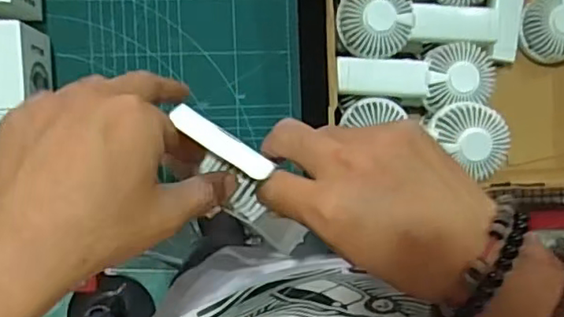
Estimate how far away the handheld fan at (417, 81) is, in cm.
50.3
